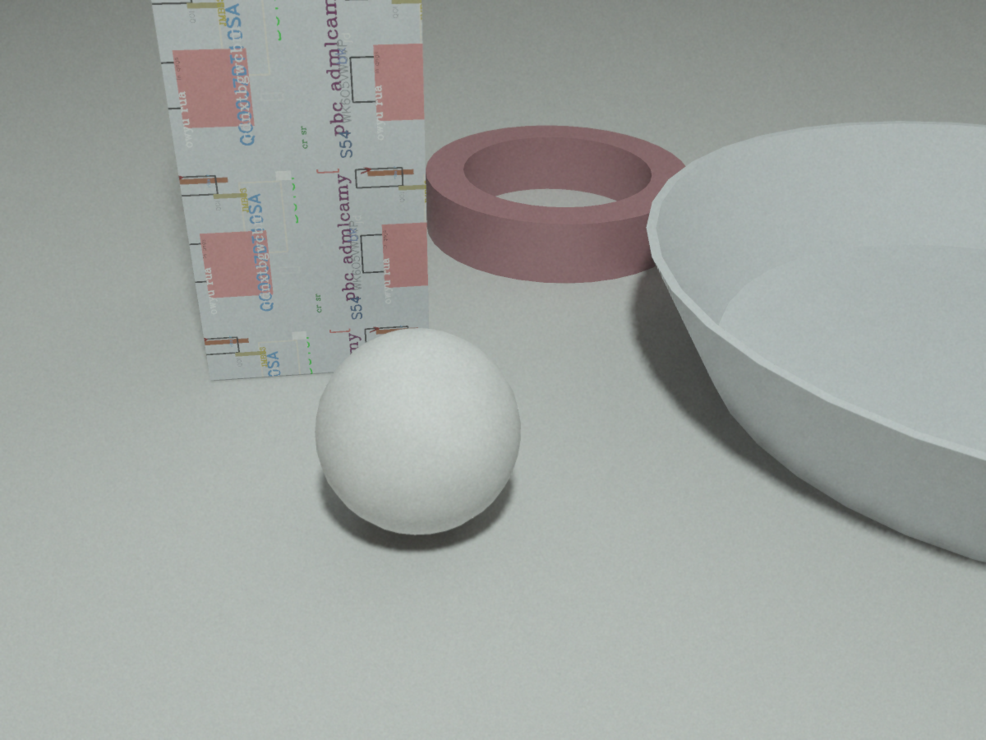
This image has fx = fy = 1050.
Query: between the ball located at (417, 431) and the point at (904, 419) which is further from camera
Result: point at (904, 419)
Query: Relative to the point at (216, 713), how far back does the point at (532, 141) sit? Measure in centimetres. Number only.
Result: 23.4
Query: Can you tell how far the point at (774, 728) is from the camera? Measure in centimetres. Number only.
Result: 22.2
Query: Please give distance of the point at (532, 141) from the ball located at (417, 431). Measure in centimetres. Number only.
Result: 24.6
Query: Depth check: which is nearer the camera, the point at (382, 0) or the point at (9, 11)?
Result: point at (382, 0)
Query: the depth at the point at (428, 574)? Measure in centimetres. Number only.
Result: 26.0
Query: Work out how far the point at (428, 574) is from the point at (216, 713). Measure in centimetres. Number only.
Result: 6.1
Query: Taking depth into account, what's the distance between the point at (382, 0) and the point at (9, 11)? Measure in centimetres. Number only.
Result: 56.1
